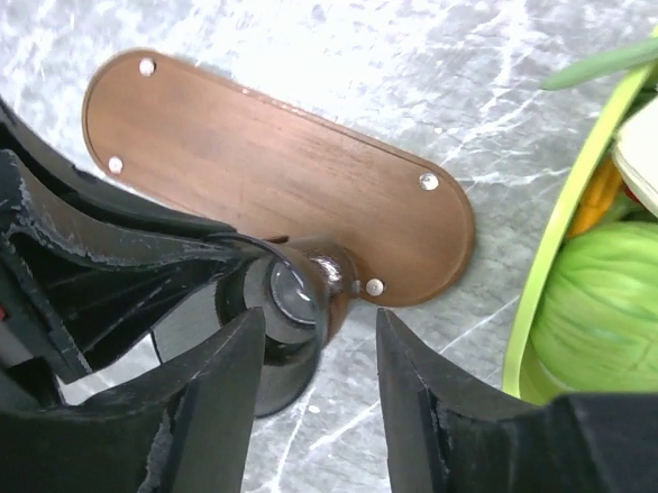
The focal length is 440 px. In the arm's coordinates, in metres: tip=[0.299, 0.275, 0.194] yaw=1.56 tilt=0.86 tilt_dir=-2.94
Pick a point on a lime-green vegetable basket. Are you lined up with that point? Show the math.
Lime-green vegetable basket: at (539, 300)
Where the gripper would land if lowered straight down: (381, 282)
Offset right in the image ≈ 0.091 m
Offset up in the image ≈ -0.004 m
Image right, in the arm's axes = (cos(yaw), sin(yaw)) = (cos(1.56), sin(1.56)) = (0.011, 1.000)
Image up, in the arm's axes = (-sin(yaw), cos(yaw)) = (-1.000, 0.011)
Move = offset right × image right + offset up × image up = 0.091 × (0.011, 1.000) + (-0.004) × (-1.000, 0.011) = (0.005, 0.091) m
Target = tip + move = (0.299, 0.275) + (0.005, 0.091) = (0.304, 0.366) m
Length of the move = √(0.005² + 0.091²) = 0.091 m
Lined up (within 0.02 m)? 0.091 ≥ 0.02, so no
